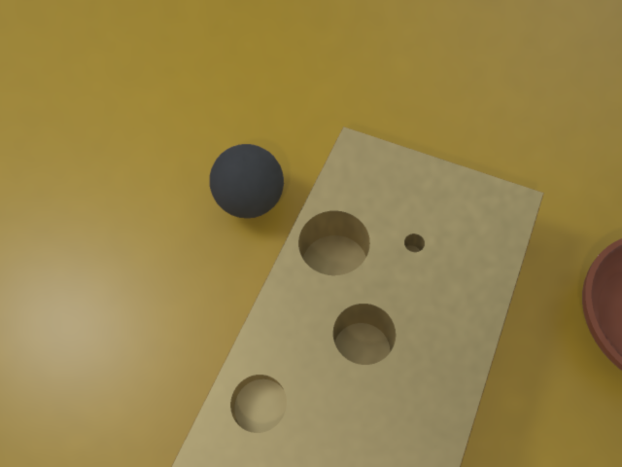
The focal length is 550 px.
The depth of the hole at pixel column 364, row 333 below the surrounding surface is 33mm.
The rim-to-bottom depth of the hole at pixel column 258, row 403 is 11mm.
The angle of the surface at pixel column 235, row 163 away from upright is 81°.
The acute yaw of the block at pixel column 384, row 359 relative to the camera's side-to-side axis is 66°.
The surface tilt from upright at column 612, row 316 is 90°.
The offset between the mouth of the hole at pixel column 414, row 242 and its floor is 14mm.
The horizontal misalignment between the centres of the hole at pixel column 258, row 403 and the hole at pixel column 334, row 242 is 87mm.
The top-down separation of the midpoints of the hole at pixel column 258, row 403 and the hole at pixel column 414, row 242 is 109mm.
